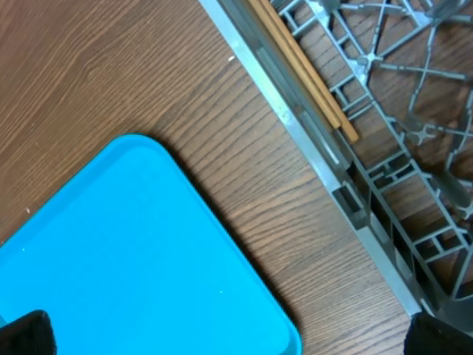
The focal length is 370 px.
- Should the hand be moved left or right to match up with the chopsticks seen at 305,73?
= right
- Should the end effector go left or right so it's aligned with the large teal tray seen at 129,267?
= left
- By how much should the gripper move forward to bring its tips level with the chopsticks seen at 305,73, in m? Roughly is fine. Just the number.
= 0.23
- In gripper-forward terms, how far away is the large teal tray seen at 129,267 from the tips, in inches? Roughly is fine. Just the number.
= 11
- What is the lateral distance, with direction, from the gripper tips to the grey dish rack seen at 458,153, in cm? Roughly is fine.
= right by 18
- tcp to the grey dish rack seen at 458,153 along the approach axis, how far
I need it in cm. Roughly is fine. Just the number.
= 20
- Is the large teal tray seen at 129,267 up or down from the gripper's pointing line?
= down
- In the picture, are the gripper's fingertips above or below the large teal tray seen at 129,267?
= below
